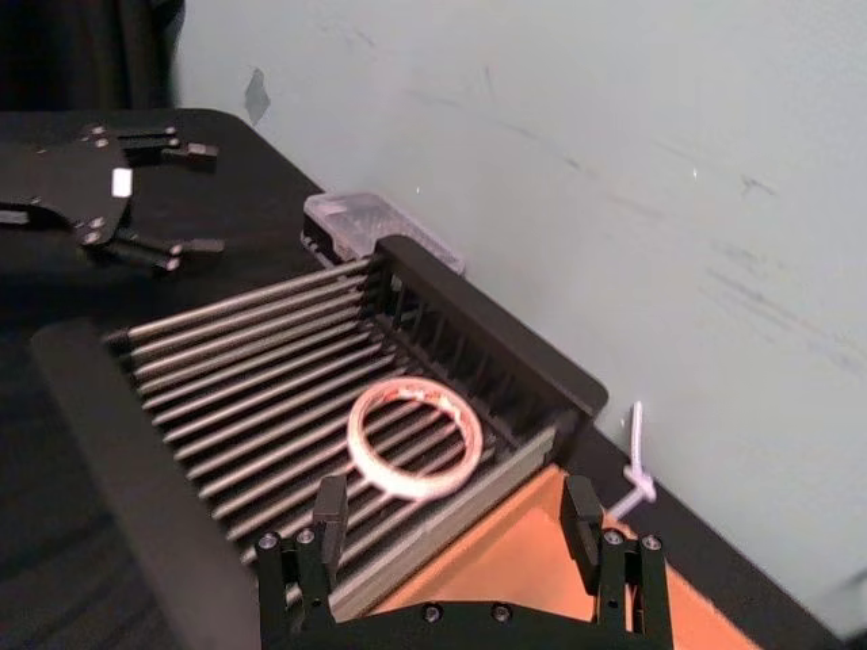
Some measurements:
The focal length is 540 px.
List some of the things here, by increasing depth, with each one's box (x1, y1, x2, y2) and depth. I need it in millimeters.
pink tape roll: [347, 376, 482, 500], 329 mm
black dish rack: [34, 237, 607, 649], 348 mm
clear plastic box: [303, 192, 465, 275], 510 mm

